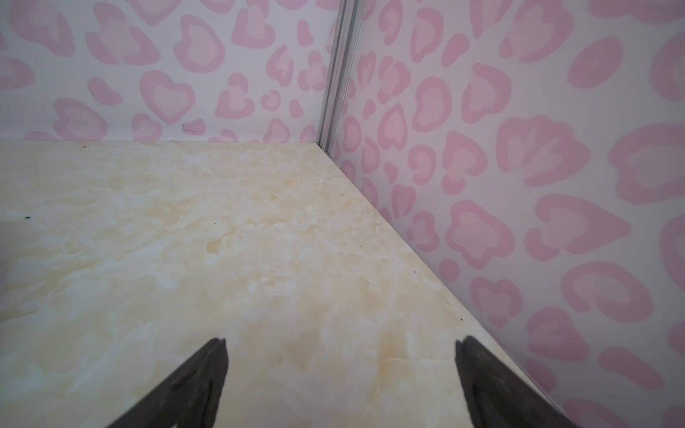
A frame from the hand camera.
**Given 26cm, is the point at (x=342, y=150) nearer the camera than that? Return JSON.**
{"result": false}

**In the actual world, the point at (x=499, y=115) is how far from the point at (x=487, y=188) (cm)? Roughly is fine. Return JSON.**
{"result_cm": 8}

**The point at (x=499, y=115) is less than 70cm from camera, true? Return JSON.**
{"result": true}

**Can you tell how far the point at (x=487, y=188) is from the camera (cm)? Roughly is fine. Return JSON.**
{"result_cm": 31}

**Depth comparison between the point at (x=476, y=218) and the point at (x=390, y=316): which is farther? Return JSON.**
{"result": "point at (x=476, y=218)"}

